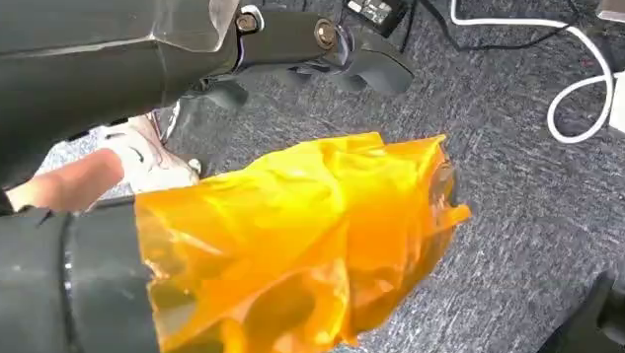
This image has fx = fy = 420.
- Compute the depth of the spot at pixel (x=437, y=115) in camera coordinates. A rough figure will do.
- The camera is 27 inches from the spot at pixel (x=437, y=115).
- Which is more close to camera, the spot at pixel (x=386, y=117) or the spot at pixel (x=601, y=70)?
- It looks like the spot at pixel (x=601, y=70) is nearer.
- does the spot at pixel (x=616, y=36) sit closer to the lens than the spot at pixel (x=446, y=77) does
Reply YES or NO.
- YES
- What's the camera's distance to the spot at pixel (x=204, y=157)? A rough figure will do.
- 38 inches or so.
